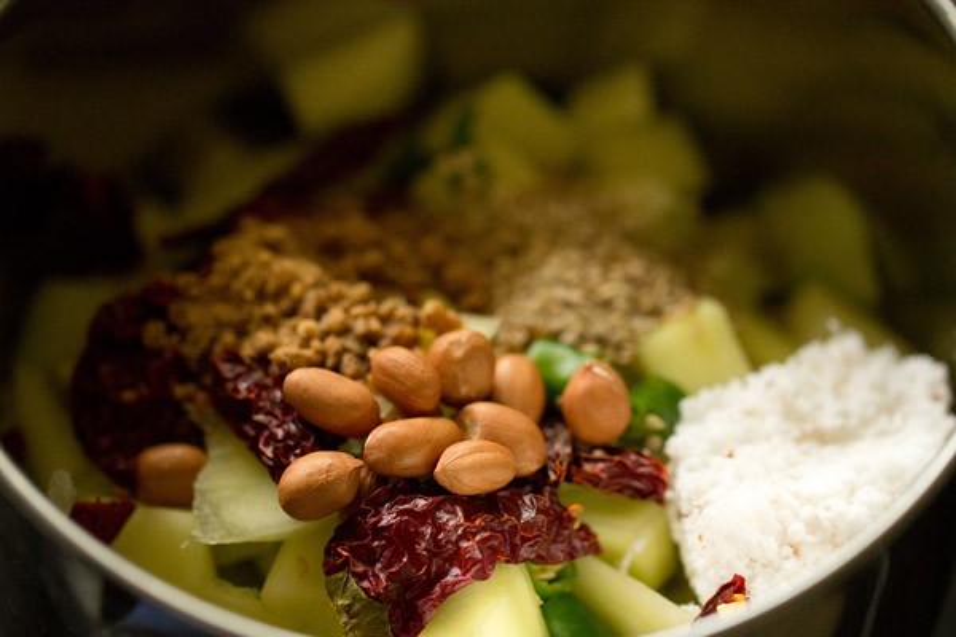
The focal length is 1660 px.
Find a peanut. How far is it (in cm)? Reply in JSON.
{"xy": [332, 402], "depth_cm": 24.3}
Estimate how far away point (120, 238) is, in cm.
29.6
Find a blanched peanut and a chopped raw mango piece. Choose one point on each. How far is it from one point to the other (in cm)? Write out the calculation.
Blanched peanut: pixel (410, 446), depth: about 23.8 cm
Chopped raw mango piece: pixel (236, 492), depth: about 25.1 cm
Difference in the image plane: about 2.8 cm
Depth difference = 25.1 - 23.8 = 1.3 cm
Distance = sqrt(difference in the image plane^2 + depth difference^2) = sqrt(2.8^2 + 1.3^2) = 3.1 cm
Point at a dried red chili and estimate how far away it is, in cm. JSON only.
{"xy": [128, 386], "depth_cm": 26.9}
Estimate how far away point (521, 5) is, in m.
0.313
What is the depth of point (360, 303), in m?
0.266
